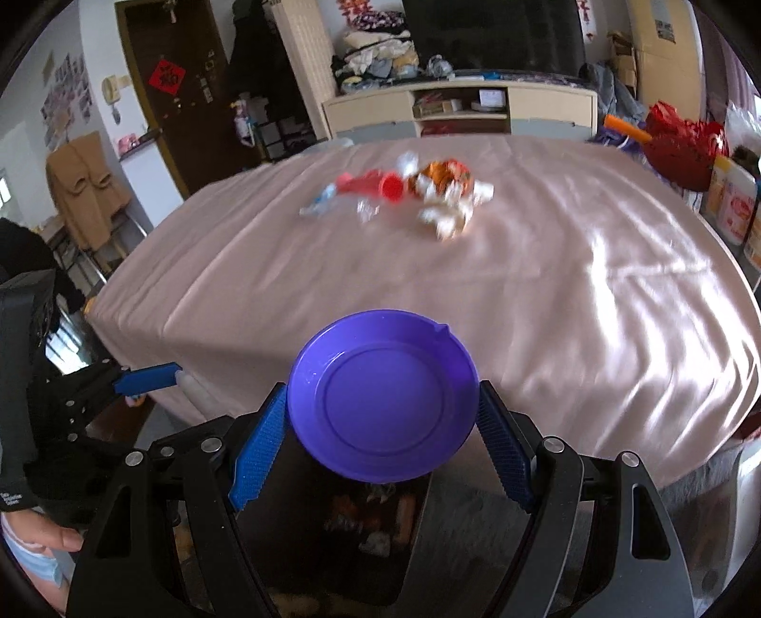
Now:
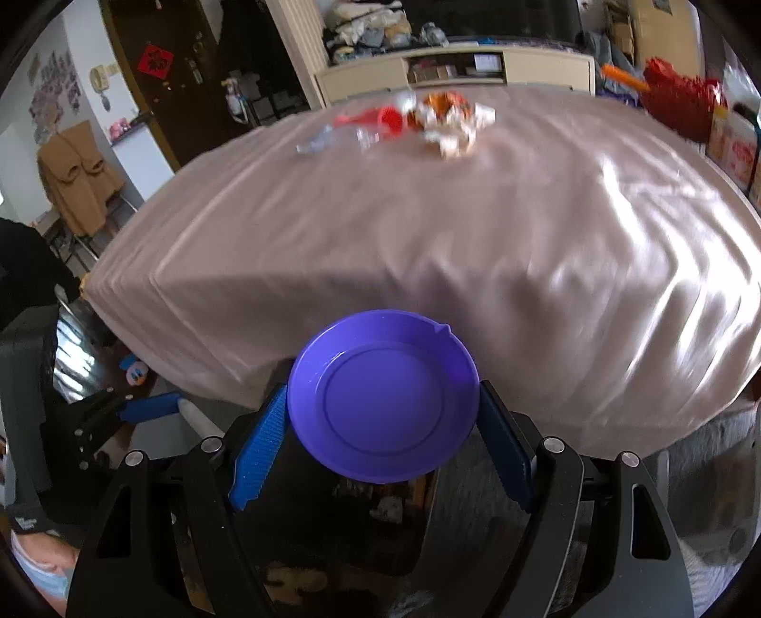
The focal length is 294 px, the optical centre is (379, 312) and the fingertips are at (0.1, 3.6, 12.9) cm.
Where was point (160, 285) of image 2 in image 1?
[168, 342]
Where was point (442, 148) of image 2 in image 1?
[438, 230]
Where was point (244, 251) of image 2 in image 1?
[248, 328]
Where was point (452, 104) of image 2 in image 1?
[452, 176]
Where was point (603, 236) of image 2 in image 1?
[579, 341]
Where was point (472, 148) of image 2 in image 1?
[468, 228]
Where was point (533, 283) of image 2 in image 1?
[505, 391]
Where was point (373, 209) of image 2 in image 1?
[369, 298]
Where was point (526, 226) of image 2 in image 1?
[507, 332]
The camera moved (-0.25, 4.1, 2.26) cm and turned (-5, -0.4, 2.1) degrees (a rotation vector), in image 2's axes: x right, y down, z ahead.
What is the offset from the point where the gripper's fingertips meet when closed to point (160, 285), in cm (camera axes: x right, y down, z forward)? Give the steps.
Match in image 1: (168, 342)
Lens distortion: too large to triangulate
Estimated depth ~ 22.2 cm
Right of the camera ~ -20.9 cm
Down from the camera ~ -2.6 cm
Offset = (right, down, depth) - fingertips = (-20.9, -2.6, 22.2) - (0.1, 3.6, 12.9) = (-21.0, -6.2, 9.3) cm
Between the fingers? no
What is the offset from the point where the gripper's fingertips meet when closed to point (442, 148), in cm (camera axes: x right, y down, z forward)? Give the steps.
Match in image 1: (438, 230)
Lens distortion: too large to triangulate
Estimated depth ~ 20.7 cm
Right of the camera ~ 5.0 cm
Down from the camera ~ -13.3 cm
Offset = (right, down, depth) - fingertips = (5.0, -13.3, 20.7) - (0.1, 3.6, 12.9) = (4.9, -16.9, 7.8) cm
Between the fingers? no
